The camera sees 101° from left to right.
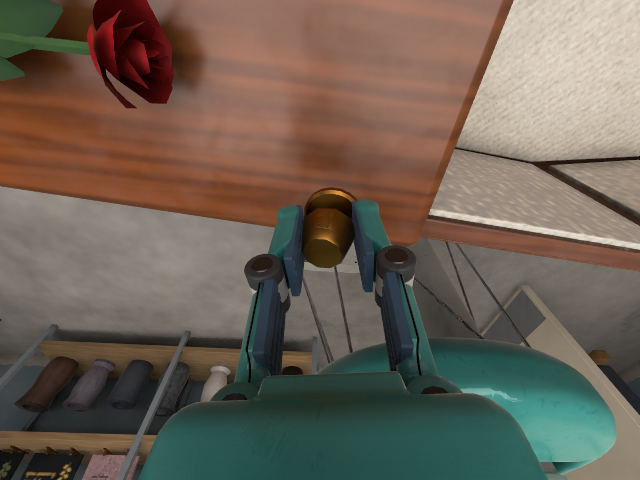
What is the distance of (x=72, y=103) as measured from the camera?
16.3 cm

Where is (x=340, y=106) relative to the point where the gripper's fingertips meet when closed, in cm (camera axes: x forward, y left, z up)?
(2.8, -0.8, 8.2)

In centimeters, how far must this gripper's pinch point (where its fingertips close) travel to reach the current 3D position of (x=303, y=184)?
7.4

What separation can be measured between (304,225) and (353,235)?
0.03 m

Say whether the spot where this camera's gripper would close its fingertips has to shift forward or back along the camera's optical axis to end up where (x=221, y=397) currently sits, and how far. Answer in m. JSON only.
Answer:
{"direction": "back", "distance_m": 0.071}

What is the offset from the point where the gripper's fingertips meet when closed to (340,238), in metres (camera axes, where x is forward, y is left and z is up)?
(-0.014, -0.005, -0.001)

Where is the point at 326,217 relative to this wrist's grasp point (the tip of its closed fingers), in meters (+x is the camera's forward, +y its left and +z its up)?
(-0.009, 0.001, 0.009)

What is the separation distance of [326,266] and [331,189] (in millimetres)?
42

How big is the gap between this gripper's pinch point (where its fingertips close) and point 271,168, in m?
0.08

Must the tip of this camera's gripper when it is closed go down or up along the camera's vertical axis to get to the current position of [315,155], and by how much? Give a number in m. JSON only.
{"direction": "up", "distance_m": 0.057}

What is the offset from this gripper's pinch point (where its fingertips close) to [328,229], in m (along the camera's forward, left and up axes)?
(-0.014, 0.001, 0.003)

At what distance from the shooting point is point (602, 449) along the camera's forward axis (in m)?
0.38

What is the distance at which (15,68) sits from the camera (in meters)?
0.14

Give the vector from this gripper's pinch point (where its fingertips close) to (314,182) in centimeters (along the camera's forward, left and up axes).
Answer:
(5.9, 0.9, 4.1)

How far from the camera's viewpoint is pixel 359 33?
143mm

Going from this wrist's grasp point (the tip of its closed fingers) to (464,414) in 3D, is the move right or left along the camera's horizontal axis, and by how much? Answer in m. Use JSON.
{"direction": "right", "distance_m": 0.021}

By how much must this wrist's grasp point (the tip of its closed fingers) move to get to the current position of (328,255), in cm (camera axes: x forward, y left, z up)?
(-1.0, 0.1, -0.9)

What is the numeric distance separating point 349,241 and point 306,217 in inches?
1.00

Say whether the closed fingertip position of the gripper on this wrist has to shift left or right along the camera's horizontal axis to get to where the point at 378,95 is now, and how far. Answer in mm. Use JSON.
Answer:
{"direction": "right", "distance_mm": 31}

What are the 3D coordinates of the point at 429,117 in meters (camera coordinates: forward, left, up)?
(0.168, -0.070, 0.078)
